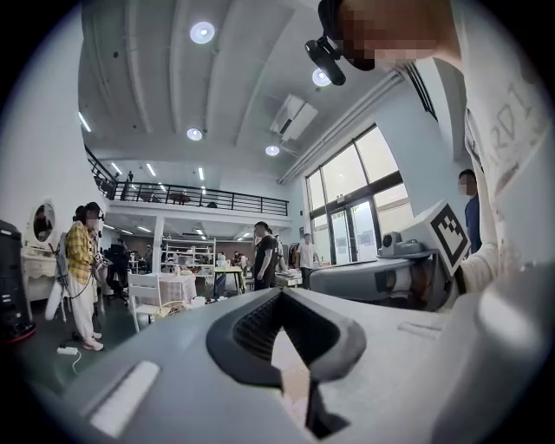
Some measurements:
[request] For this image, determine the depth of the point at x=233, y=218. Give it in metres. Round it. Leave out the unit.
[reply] 4.74
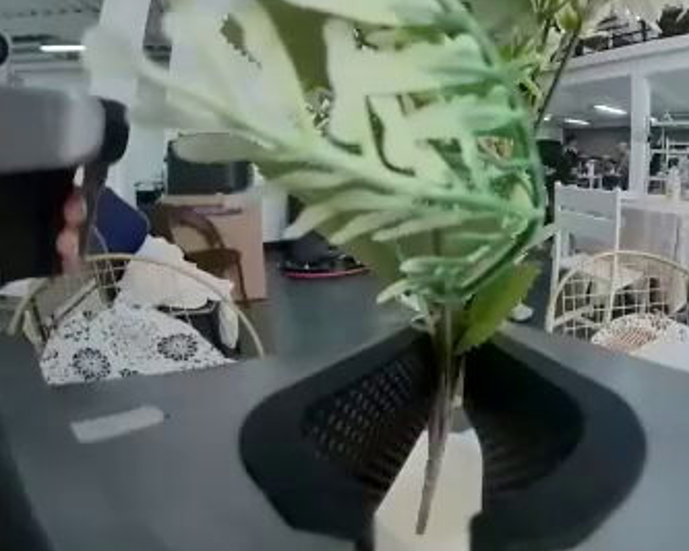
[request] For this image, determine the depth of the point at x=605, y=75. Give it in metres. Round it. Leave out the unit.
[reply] 2.85
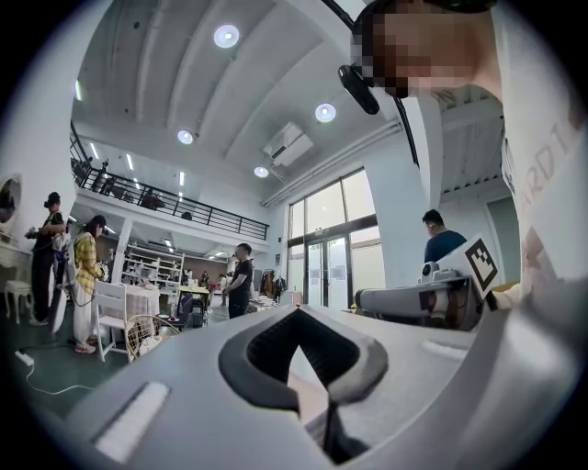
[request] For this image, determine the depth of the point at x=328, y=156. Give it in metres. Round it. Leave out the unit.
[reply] 4.02
